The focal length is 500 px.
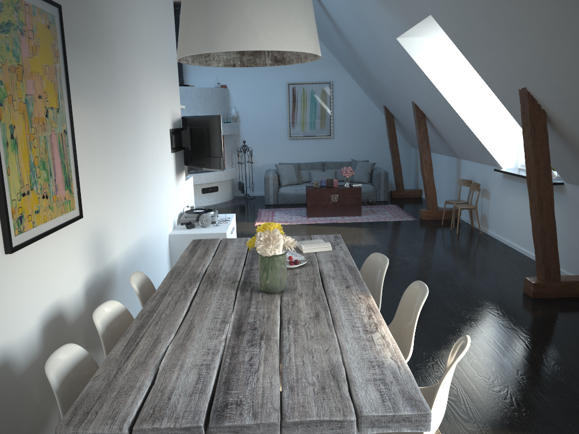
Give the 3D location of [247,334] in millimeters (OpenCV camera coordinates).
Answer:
(-174, 494, 2100)

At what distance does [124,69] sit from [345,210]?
5.18 m

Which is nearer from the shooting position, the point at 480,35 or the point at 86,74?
the point at 86,74

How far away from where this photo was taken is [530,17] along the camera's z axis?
3370 millimetres

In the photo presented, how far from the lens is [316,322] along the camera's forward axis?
221 centimetres

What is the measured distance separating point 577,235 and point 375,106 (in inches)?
256

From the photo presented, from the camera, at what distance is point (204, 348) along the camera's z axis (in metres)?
1.98

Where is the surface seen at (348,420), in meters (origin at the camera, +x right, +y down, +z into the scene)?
(0.17, 0.61, 1.50)

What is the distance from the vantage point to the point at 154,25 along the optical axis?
16.1ft

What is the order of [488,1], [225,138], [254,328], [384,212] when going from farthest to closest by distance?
[225,138], [384,212], [488,1], [254,328]

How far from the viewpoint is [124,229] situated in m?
3.79

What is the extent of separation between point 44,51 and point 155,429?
6.52ft

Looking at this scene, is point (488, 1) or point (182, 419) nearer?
point (182, 419)

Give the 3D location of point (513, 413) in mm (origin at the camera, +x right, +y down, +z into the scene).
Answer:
(1260, 1107, 2825)

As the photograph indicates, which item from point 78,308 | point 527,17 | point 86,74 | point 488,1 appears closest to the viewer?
point 78,308

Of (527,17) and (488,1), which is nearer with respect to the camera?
(527,17)

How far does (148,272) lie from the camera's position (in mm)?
4427

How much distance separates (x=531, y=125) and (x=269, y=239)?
2933 mm

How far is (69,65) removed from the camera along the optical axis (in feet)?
9.51

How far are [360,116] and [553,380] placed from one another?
829cm

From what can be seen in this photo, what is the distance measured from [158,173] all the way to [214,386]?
347cm

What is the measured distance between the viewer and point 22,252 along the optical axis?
7.58 feet

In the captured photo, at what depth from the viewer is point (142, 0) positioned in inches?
177
